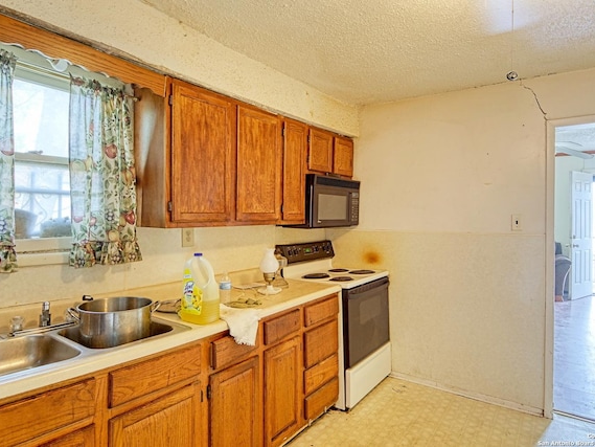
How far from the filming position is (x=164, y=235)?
7.27 ft

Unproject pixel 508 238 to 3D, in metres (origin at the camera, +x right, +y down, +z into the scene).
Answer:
(1.44, 0.10, 2.69)

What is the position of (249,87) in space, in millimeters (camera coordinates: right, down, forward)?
(-278, -787, 2299)

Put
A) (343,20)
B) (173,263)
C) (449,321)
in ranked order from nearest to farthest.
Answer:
(343,20)
(173,263)
(449,321)

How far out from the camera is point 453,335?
9.54 ft

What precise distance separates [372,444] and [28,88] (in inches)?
97.8

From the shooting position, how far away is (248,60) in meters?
2.30

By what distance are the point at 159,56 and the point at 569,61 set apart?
230cm

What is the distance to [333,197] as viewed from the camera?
3.02 m

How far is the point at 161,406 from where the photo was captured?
1.51 metres

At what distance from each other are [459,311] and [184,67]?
242cm

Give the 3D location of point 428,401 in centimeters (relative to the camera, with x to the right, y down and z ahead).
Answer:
(91, 124, 276)

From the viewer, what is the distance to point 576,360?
3470mm

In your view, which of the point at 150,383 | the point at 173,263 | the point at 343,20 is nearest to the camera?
the point at 150,383

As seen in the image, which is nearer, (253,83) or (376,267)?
(253,83)

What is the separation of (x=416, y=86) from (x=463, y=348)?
6.25ft

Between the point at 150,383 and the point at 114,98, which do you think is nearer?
the point at 150,383

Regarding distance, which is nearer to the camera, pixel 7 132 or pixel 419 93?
pixel 7 132

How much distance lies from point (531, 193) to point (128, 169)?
2.46 metres

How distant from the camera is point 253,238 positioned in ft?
9.21

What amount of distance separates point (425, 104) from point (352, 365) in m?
1.98

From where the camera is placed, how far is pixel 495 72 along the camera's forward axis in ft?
8.30

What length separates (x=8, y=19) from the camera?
4.58 feet
